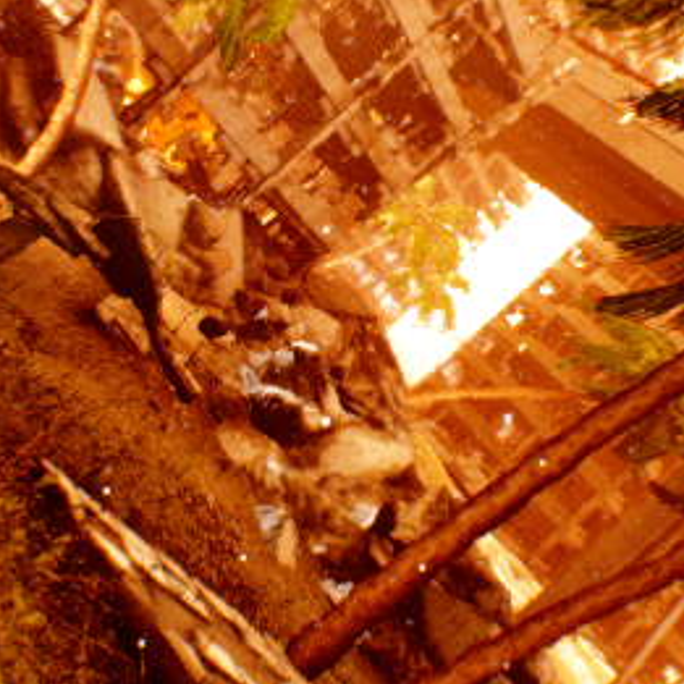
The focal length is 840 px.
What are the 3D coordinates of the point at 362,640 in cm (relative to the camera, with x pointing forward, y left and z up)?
(1264, -26, -419)

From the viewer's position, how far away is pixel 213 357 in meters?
17.9

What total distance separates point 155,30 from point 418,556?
49.9ft

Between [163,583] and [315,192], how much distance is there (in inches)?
798

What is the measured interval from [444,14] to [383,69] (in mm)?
2506

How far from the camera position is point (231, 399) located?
627 inches

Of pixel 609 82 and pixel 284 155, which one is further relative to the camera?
pixel 609 82

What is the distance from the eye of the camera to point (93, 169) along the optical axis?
56.6 feet

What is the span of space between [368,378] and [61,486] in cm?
1790

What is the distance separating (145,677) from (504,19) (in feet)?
80.2

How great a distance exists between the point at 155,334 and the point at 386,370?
14.4 meters

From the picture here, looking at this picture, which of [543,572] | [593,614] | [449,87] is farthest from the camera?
[543,572]

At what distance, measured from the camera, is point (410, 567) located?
31.3 ft

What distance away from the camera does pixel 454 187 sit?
244 ft

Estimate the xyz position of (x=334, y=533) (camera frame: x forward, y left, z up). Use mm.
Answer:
(14635, 170, -3135)

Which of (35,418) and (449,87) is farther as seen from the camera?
(449,87)

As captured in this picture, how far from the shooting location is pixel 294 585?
12.4 metres

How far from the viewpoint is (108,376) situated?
12.5m

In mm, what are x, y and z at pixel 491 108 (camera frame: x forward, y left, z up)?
(46811, -8419, 13432)

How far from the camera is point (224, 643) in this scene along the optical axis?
8376 millimetres

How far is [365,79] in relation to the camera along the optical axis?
2518 centimetres

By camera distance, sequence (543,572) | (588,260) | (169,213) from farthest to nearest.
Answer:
1. (588,260)
2. (543,572)
3. (169,213)

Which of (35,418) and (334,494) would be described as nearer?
(35,418)
